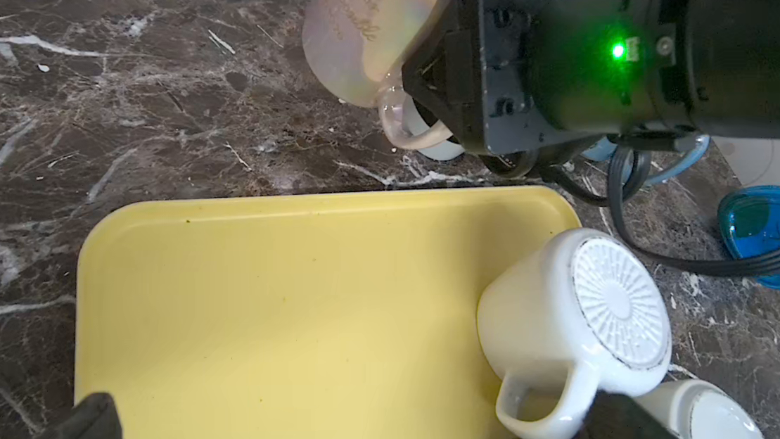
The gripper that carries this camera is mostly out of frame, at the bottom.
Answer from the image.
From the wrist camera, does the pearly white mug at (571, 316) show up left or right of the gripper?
right
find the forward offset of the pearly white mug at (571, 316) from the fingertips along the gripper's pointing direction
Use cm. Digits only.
13.1
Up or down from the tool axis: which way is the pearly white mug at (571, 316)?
down
